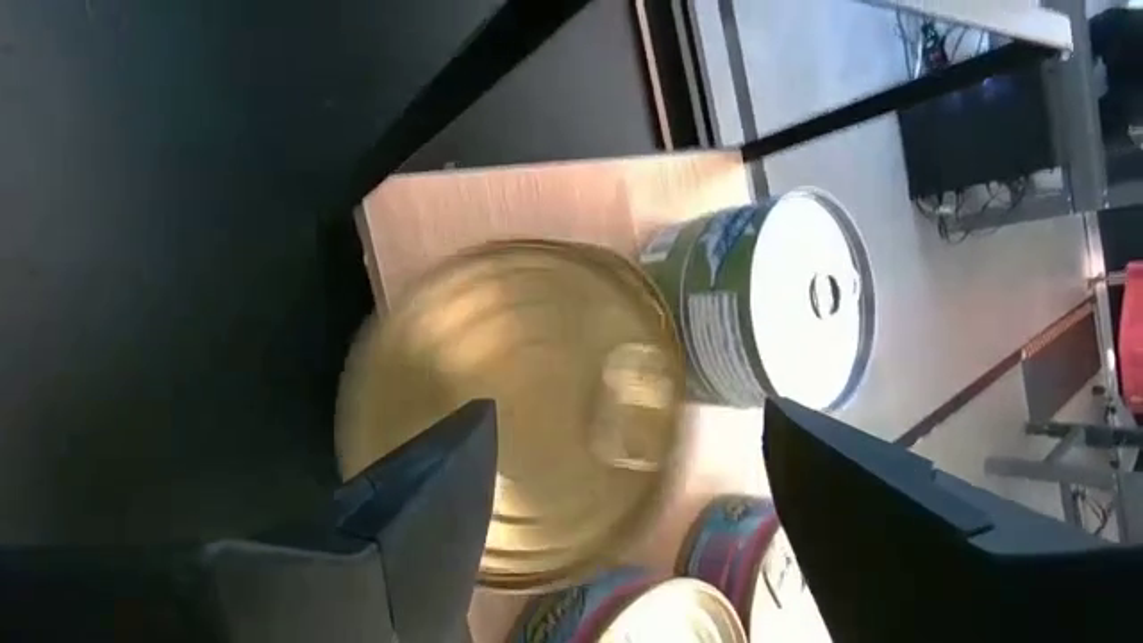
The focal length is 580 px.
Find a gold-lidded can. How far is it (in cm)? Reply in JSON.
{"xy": [529, 327], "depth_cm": 17.2}
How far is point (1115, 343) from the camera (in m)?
3.518
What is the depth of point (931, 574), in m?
0.062
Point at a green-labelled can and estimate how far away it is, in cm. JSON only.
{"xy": [759, 270], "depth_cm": 19.3}
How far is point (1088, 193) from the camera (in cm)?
208.6
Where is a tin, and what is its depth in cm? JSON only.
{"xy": [633, 606], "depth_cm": 18.0}
